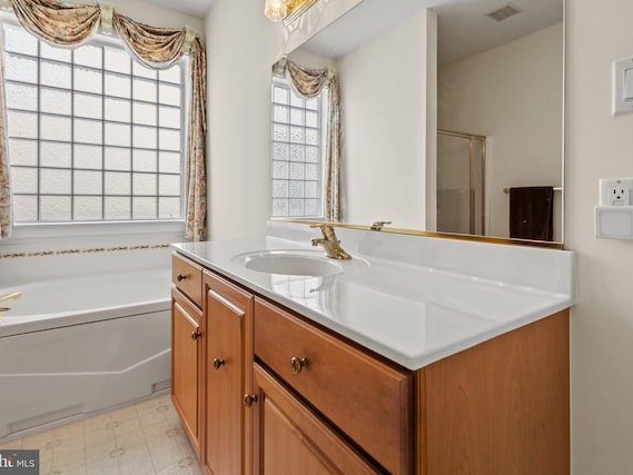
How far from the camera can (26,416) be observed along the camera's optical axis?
69.0 inches

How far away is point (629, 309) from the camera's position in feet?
2.45

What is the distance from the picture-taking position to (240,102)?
2.48m

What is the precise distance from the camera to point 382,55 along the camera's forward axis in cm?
138

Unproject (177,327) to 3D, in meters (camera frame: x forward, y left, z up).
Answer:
(1.65, 0.63, -0.41)

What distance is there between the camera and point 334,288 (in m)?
0.92

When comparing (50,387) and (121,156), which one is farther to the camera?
(121,156)

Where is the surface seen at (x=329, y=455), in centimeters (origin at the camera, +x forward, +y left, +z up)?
(68, -3, -41)

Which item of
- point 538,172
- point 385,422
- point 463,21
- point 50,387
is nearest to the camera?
point 385,422

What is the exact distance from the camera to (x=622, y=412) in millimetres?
766

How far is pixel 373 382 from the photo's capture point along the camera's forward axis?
58cm

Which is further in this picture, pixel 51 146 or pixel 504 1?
pixel 51 146

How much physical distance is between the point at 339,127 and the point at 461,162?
2.23ft

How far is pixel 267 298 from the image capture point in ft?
3.04

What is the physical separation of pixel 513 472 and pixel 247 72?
2425 millimetres

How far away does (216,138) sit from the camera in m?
2.97

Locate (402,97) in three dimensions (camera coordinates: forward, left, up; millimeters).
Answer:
(1291, -305, 498)

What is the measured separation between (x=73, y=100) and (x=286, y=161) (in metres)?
2.10

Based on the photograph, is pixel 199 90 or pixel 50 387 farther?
pixel 199 90

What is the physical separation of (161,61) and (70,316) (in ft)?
7.08

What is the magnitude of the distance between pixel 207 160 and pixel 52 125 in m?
1.16

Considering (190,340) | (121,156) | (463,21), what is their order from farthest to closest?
(121,156) > (190,340) > (463,21)

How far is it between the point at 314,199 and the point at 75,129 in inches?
91.7
